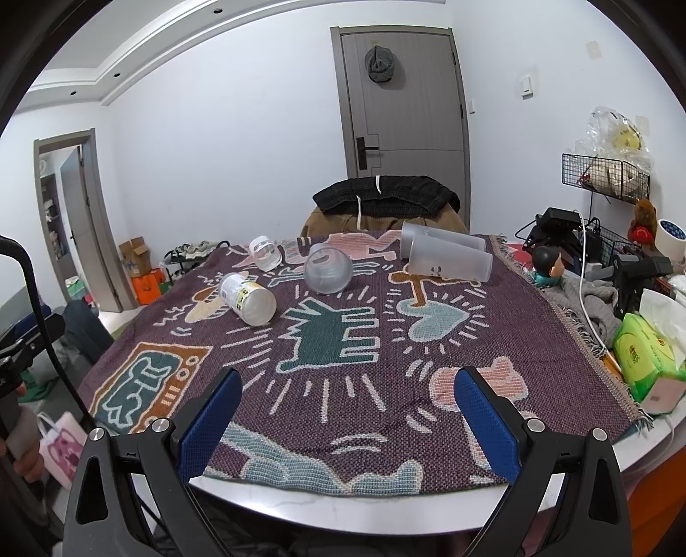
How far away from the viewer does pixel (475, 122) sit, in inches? 51.3 inches
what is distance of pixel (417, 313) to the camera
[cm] 38.6 centimetres
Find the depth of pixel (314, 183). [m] 1.746 metres
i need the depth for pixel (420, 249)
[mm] 446 millimetres
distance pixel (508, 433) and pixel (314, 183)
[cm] 189.9 centimetres
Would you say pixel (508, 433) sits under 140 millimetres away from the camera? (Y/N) Y
